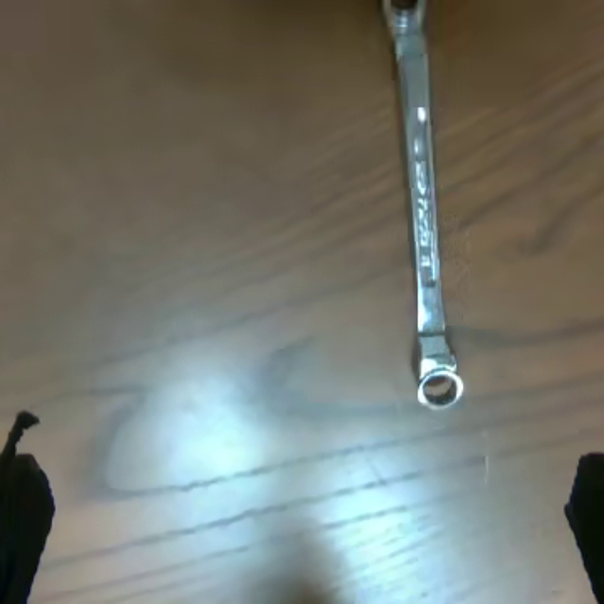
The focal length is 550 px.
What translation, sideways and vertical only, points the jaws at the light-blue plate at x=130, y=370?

no light-blue plate visible

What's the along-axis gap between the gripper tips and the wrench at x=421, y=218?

approx. 137 millimetres

